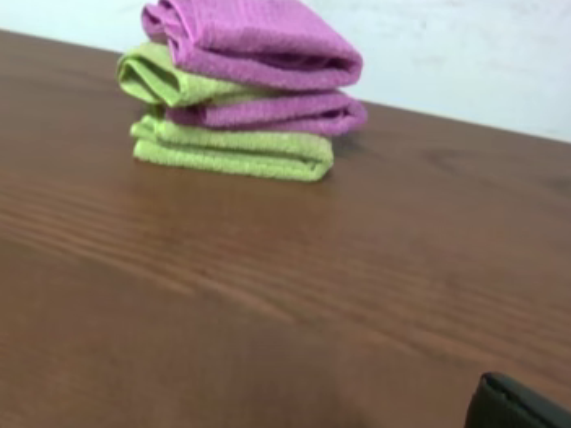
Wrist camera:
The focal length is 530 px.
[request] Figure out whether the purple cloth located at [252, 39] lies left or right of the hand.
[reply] Right.
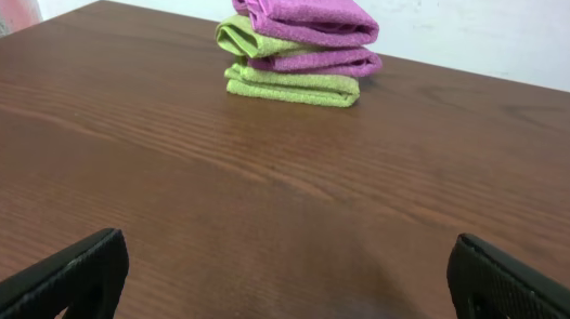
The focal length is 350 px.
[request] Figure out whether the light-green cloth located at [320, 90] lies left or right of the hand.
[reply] Right.
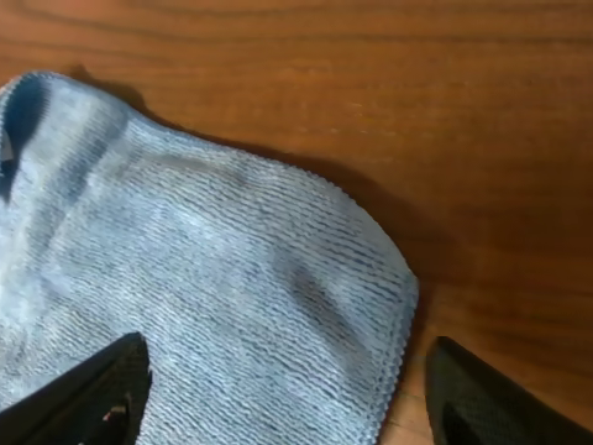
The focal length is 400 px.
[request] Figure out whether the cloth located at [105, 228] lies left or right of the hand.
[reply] Left.
